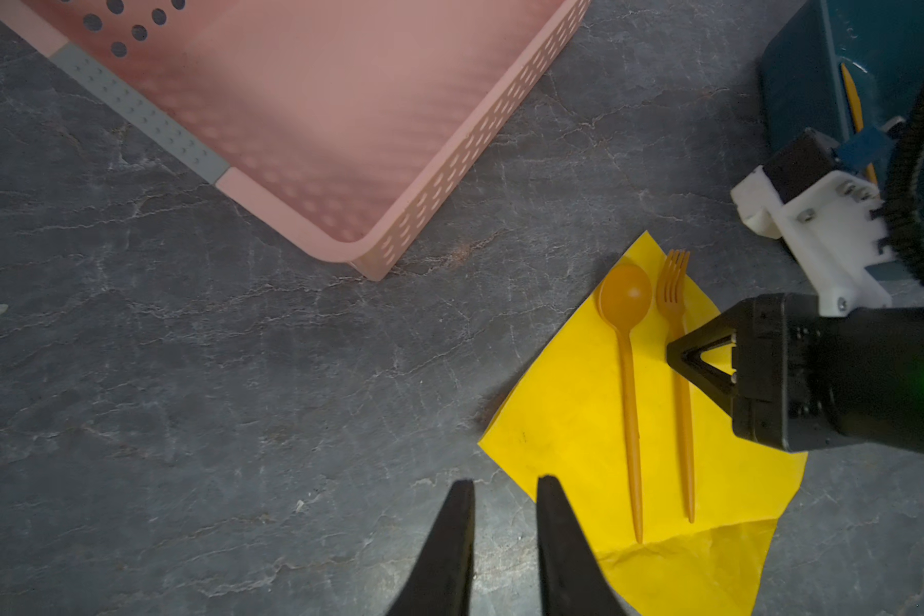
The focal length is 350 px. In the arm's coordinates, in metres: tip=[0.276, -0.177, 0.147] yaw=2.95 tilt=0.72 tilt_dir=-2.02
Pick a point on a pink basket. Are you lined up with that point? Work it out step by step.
Pink basket: at (333, 108)
Spot straight below the gripper: (496, 503)
Error right in the image ≈ -0.086 m
Error up in the image ≈ 0.208 m
Image right, in the arm's axes = (cos(yaw), sin(yaw)) = (cos(2.95), sin(2.95)) = (-0.982, 0.190)
Image up, in the arm's axes = (-sin(yaw), cos(yaw)) = (-0.190, -0.982)
Move = error right × image right + error up × image up = -0.086 × (-0.982, 0.190) + 0.208 × (-0.190, -0.982) = (0.045, -0.221) m
New position = tip + move = (0.276, -0.177) + (0.045, -0.221) = (0.321, -0.398) m
Length of the move = √(0.045² + (-0.221)²) = 0.226 m
Lined up (within 0.02 m)? 0.226 ≥ 0.02, so no
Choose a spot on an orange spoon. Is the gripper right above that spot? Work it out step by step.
Orange spoon: at (624, 291)
Spot straight below the gripper: (496, 503)
Error right in the image ≈ 0.121 m
Error up in the image ≈ 0.090 m
Image right, in the arm's axes = (cos(yaw), sin(yaw)) = (cos(2.95), sin(2.95)) = (-0.982, 0.190)
Image up, in the arm's axes = (-sin(yaw), cos(yaw)) = (-0.190, -0.982)
Move = error right × image right + error up × image up = 0.121 × (-0.982, 0.190) + 0.090 × (-0.190, -0.982) = (-0.136, -0.065) m
New position = tip + move = (0.276, -0.177) + (-0.136, -0.065) = (0.140, -0.242) m
Length of the move = √((-0.136)² + (-0.065)²) = 0.151 m
Lined up (within 0.02 m)? 0.151 ≥ 0.02, so no
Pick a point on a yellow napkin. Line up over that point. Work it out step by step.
Yellow napkin: at (693, 570)
Spot straight below the gripper: (496, 503)
Error right in the image ≈ 0.161 m
Error up in the image ≈ -0.084 m
Image right, in the arm's axes = (cos(yaw), sin(yaw)) = (cos(2.95), sin(2.95)) = (-0.982, 0.190)
Image up, in the arm's axes = (-sin(yaw), cos(yaw)) = (-0.190, -0.982)
Move = error right × image right + error up × image up = 0.161 × (-0.982, 0.190) + (-0.084) × (-0.190, -0.982) = (-0.142, 0.113) m
New position = tip + move = (0.276, -0.177) + (-0.142, 0.113) = (0.134, -0.064) m
Length of the move = √((-0.142)² + 0.113²) = 0.181 m
Lined up to begin with (within 0.02 m)? 0.181 ≥ 0.02, so no
